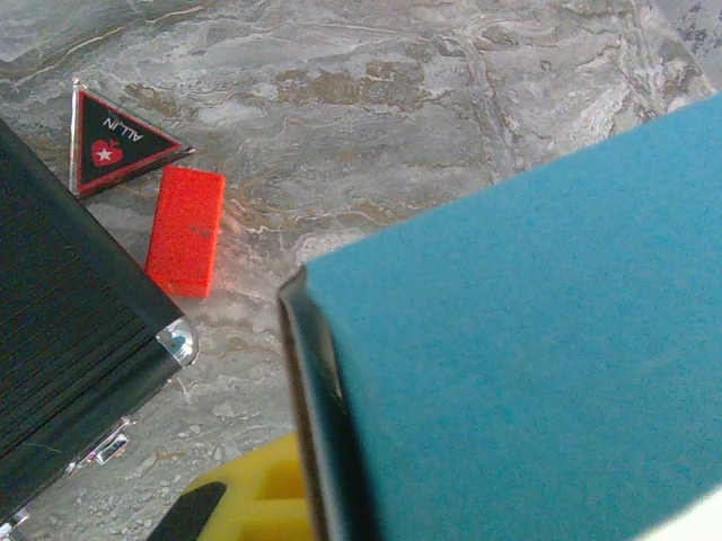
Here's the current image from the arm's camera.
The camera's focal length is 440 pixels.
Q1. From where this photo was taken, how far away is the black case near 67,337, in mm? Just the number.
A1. 156

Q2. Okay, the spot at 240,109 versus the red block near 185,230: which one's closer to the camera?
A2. red block near 185,230

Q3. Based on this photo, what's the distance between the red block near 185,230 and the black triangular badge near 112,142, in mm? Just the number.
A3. 72

